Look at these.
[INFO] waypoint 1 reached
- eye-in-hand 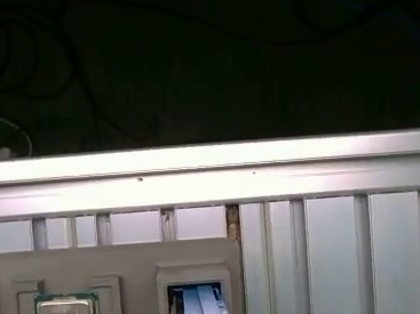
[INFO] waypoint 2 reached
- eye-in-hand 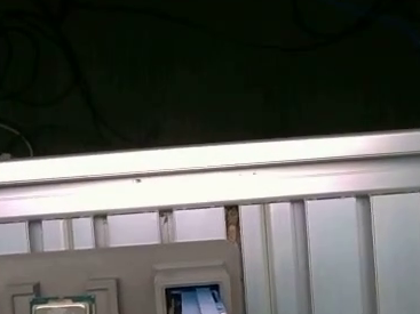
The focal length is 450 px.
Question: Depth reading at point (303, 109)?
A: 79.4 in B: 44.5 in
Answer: B

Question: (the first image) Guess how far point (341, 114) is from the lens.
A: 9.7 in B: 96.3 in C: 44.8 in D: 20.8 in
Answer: C

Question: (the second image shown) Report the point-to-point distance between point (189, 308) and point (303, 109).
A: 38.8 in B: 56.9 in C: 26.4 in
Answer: A

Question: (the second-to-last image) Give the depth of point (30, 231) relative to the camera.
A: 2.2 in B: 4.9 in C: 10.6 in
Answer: C

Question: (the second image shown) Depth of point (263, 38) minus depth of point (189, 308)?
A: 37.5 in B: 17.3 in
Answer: A

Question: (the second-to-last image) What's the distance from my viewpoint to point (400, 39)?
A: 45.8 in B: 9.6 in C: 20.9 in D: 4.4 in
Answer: A

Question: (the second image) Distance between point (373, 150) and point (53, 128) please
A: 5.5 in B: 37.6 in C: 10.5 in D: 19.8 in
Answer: B

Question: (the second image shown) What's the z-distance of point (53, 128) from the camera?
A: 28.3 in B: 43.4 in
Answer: B

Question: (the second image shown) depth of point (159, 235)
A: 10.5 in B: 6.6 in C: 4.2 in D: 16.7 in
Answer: A

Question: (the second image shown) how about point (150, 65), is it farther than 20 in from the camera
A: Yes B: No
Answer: A

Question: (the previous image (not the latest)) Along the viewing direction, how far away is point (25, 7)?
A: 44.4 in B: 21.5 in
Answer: A

